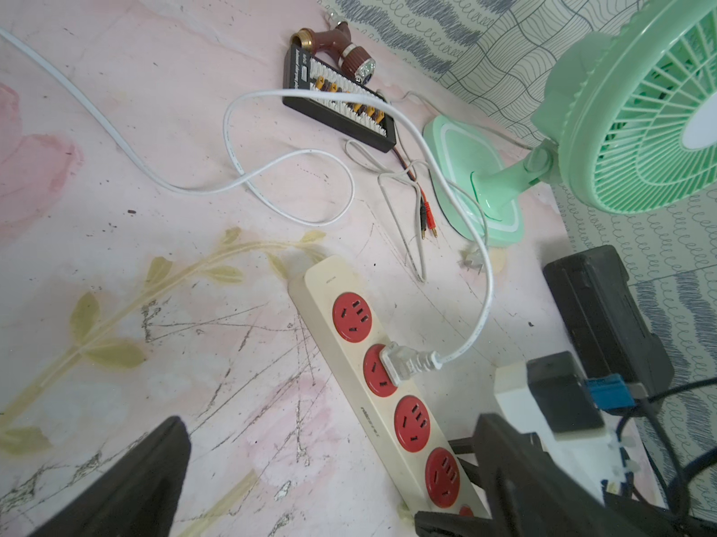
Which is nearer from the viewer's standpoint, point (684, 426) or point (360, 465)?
point (360, 465)

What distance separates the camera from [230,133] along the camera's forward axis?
25.7cm

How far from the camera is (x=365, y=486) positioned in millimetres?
234

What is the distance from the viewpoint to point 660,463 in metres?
0.599

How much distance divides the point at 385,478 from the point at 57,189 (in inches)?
11.76

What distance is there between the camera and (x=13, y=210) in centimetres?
15.4

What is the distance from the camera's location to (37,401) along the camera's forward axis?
140 millimetres

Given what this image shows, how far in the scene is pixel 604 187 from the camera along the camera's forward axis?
33.1 cm

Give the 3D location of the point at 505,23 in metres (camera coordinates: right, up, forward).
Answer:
(0.235, 0.371, 0.500)

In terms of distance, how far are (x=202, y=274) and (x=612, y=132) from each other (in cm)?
36.8

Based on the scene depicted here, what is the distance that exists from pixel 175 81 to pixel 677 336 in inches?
33.71

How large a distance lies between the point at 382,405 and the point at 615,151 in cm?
31.1

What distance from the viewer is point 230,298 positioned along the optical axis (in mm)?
214

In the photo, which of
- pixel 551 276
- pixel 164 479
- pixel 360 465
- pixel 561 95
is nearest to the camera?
pixel 164 479

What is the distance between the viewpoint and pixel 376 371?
0.239 meters

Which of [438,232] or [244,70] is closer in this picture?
[244,70]

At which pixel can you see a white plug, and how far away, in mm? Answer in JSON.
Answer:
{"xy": [402, 365], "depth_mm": 234}

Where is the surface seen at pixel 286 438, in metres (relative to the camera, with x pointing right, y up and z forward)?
(-0.051, -0.111, 0.209)
